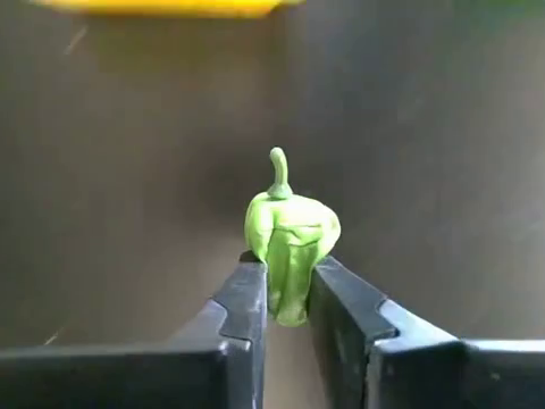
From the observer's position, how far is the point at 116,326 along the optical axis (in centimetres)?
18.1

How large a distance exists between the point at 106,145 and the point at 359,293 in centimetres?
13.7

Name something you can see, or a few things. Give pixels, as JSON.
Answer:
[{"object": "stem", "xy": [279, 170]}]

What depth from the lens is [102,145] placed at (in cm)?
16.6

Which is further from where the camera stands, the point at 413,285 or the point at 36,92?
the point at 413,285

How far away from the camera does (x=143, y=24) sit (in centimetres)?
15.9

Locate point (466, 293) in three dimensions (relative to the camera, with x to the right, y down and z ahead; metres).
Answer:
(0.100, 0.046, 0.195)

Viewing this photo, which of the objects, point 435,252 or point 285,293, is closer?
point 285,293

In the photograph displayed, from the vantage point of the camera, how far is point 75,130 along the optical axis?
16.4 cm

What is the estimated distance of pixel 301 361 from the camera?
0.19 m

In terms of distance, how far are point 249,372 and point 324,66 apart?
150 millimetres

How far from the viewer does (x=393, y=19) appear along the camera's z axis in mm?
169

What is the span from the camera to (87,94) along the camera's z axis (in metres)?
0.16

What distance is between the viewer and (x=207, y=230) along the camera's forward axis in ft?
0.58

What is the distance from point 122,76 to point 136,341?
0.13 metres

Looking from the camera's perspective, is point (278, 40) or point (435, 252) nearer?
point (278, 40)

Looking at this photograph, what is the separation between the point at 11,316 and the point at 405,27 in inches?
9.16

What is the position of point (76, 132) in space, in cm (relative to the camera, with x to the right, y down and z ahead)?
(-8.9, -3.3, 16.4)
